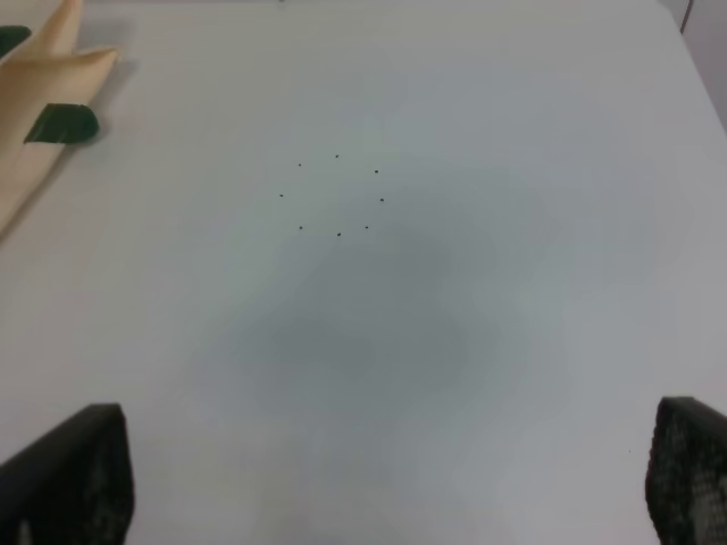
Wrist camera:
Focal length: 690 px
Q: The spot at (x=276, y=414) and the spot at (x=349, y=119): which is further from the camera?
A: Looks like the spot at (x=349, y=119).
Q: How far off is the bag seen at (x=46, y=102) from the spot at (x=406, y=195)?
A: Best guess: 30.8 cm.
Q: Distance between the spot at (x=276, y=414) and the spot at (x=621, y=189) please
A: Close to 31.2 cm.
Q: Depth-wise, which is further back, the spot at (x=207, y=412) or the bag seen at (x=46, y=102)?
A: I think the bag seen at (x=46, y=102).
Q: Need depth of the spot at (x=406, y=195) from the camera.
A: That's 52.6 cm.
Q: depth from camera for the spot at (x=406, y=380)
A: It's roughly 42.2 cm from the lens.
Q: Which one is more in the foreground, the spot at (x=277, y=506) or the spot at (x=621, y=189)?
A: The spot at (x=277, y=506) is the nearer one.
